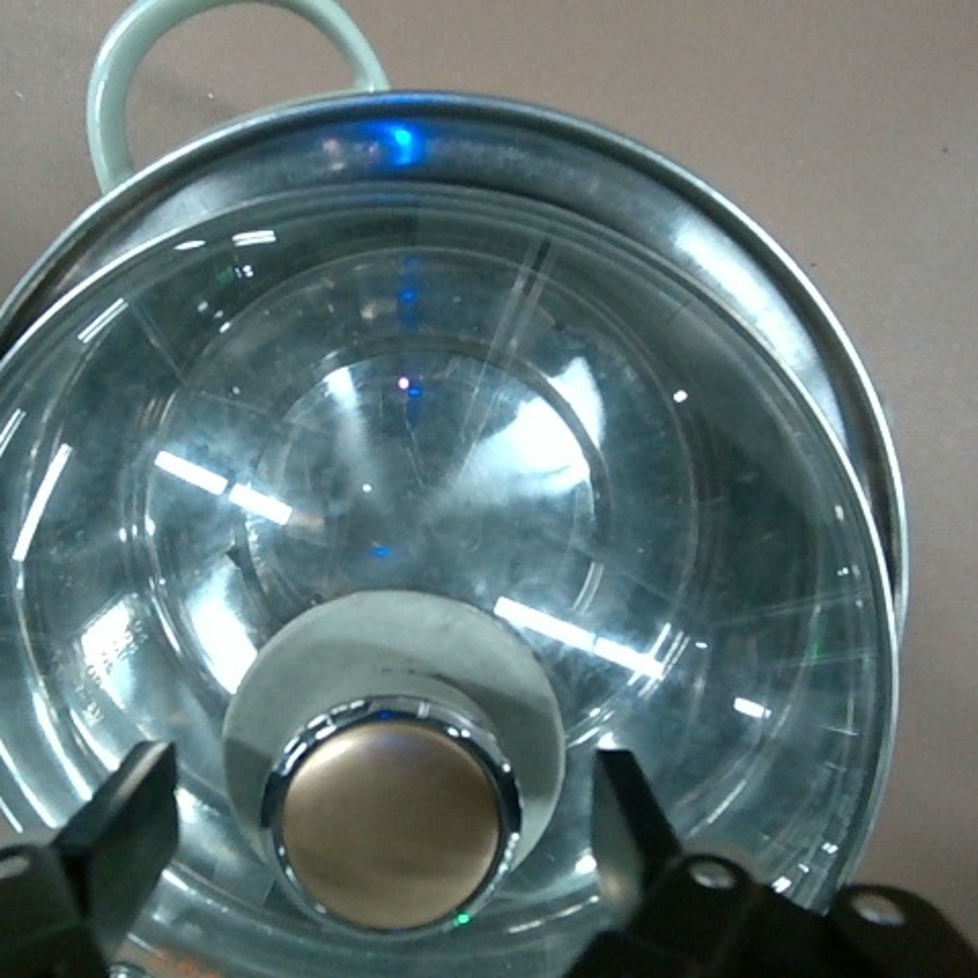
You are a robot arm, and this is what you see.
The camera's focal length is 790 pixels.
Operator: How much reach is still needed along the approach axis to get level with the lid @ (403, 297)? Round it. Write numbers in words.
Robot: Seven centimetres
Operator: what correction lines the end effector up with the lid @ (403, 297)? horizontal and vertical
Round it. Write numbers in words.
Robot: Zero centimetres right and eleven centimetres up
